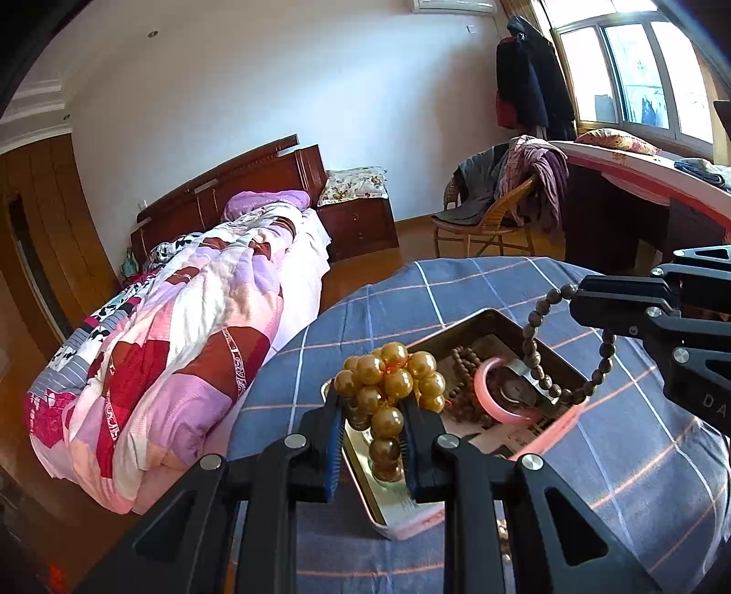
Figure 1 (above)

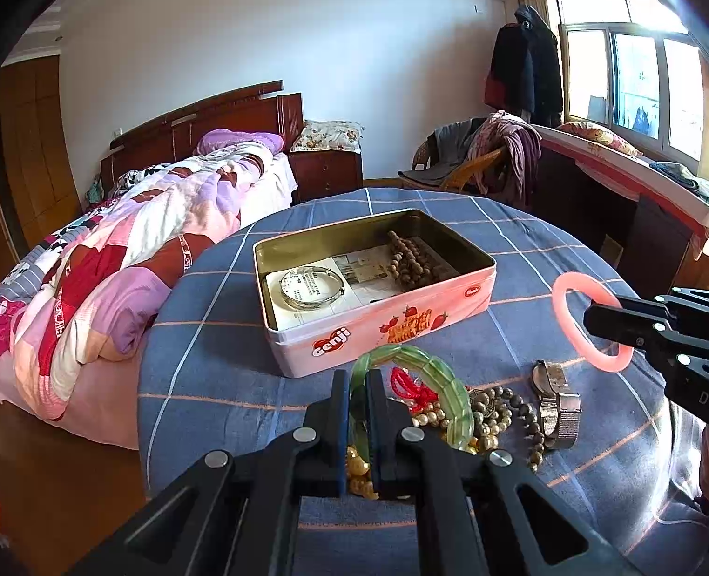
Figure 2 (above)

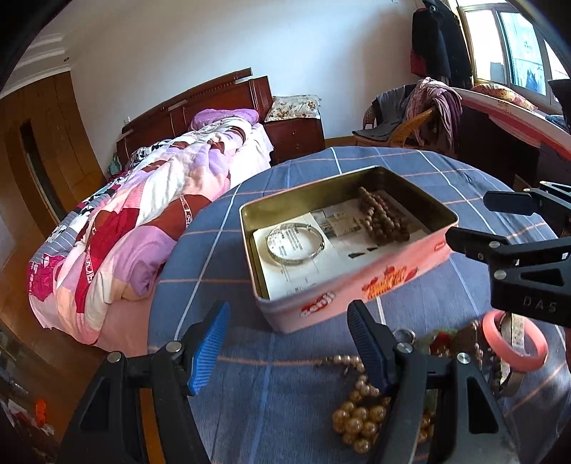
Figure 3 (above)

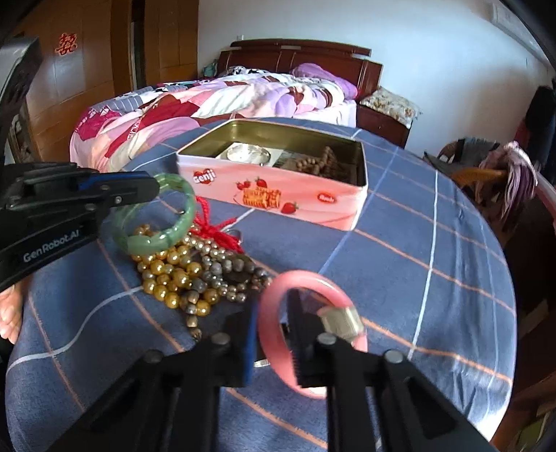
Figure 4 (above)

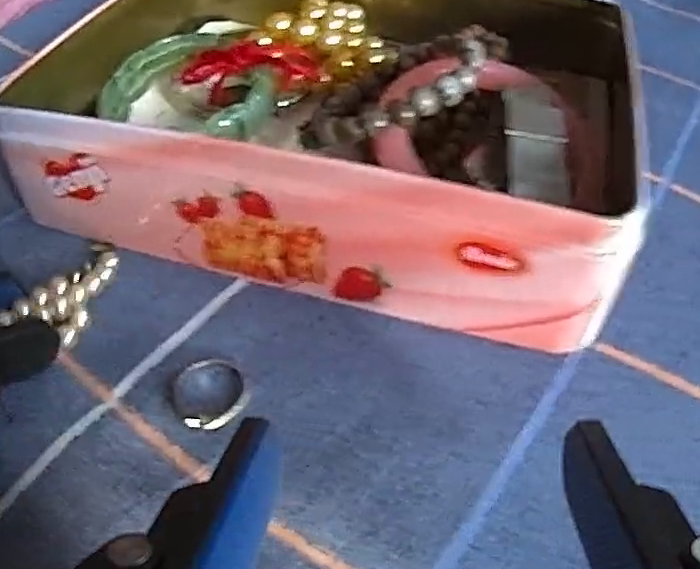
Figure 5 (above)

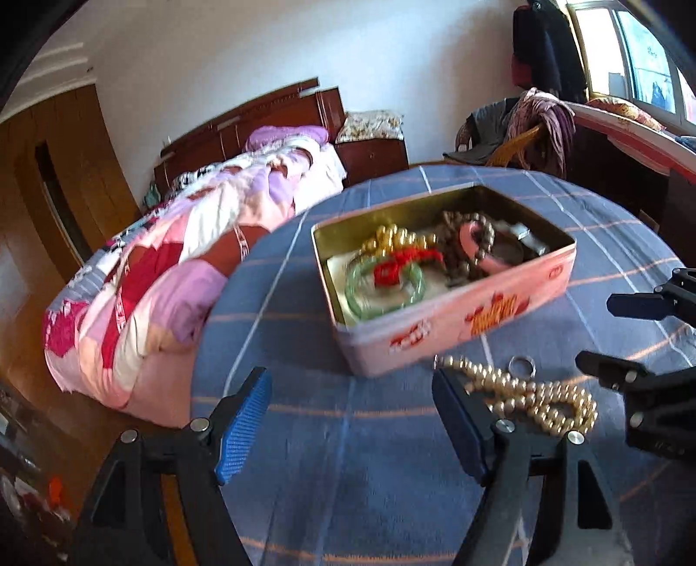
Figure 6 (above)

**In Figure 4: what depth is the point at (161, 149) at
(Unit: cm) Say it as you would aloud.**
Thirty centimetres

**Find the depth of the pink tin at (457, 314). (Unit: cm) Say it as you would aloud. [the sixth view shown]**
Fifteen centimetres

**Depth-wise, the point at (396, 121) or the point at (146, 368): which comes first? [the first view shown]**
The point at (146, 368)

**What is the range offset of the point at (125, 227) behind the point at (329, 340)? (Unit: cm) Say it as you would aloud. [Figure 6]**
Two hundred four centimetres

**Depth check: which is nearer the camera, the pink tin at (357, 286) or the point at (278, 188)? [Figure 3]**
The pink tin at (357, 286)

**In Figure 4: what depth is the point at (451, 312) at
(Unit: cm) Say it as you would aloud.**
Fourteen centimetres

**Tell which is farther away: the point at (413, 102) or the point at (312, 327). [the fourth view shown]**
The point at (413, 102)

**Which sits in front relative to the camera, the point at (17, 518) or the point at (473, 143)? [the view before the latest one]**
The point at (17, 518)

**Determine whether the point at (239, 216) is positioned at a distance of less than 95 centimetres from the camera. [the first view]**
No

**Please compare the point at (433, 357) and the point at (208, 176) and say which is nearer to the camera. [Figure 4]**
The point at (433, 357)

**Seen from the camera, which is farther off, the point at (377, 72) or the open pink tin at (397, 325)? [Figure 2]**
The point at (377, 72)

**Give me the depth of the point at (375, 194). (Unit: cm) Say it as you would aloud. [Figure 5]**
Fourteen centimetres

